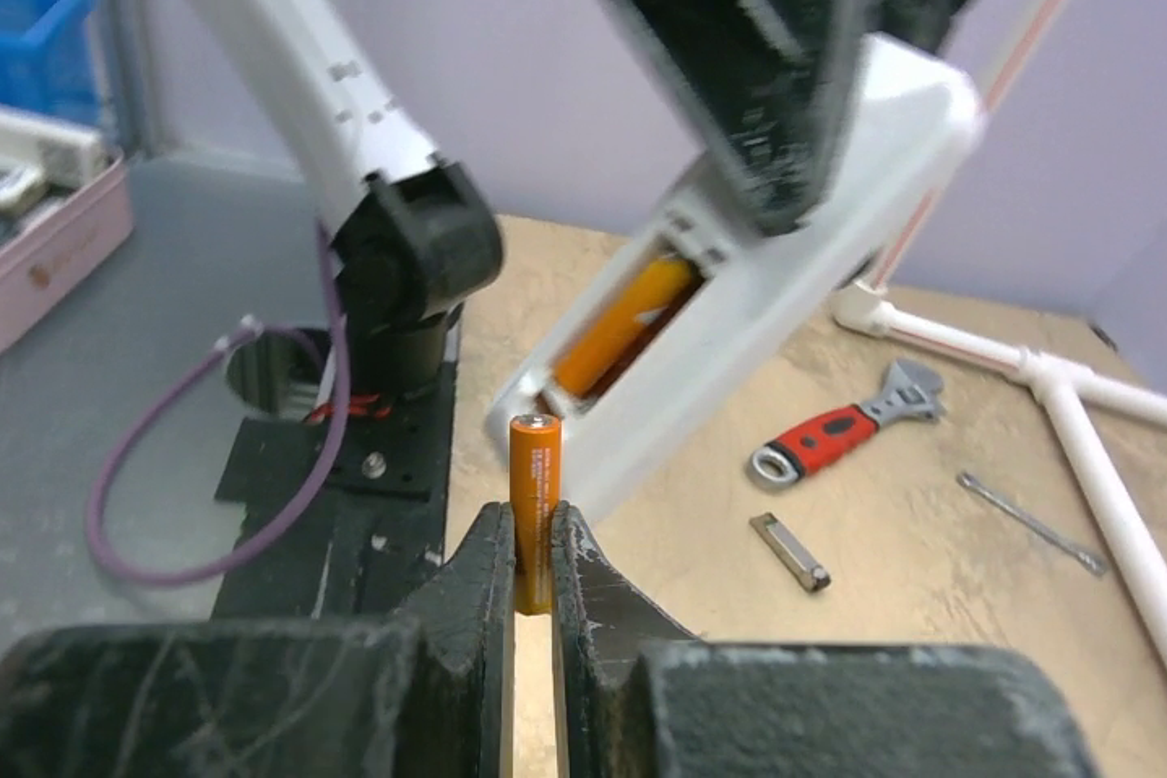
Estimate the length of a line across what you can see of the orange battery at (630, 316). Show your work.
Physical size ≈ 4.3 cm
Edge pixels: (560, 387), (688, 259)
Size in the image = √((688 - 560)² + (387 - 259)²) = 181 px
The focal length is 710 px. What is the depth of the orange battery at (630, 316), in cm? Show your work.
Depth = focal length × physical size / size in the image = 710 × 4.3 / 181 = 16.9 cm
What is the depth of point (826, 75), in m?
0.14
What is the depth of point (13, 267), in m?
0.41
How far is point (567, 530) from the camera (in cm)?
12.1
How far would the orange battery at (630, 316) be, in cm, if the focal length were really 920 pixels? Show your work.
Depth = focal length × physical size / size in the image = 920 × 4.3 / 181 = 21.9 cm
